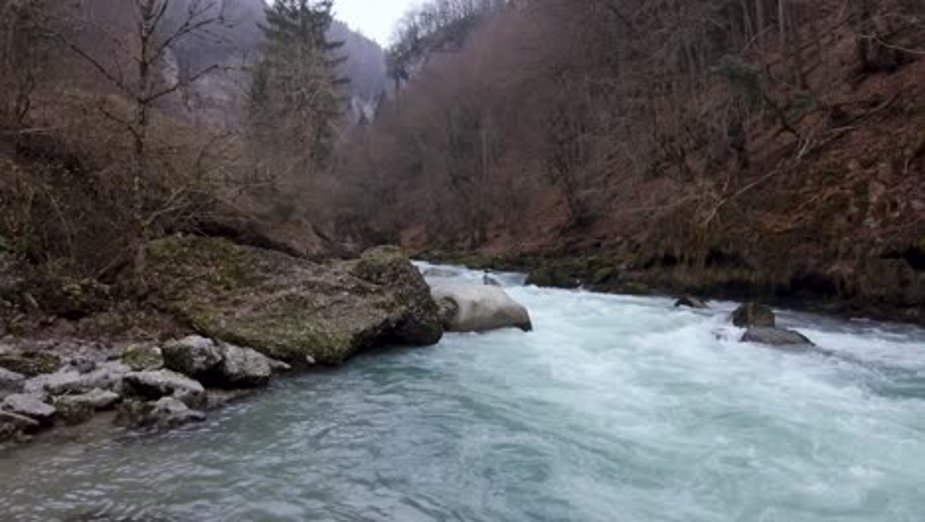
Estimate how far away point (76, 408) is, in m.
6.525
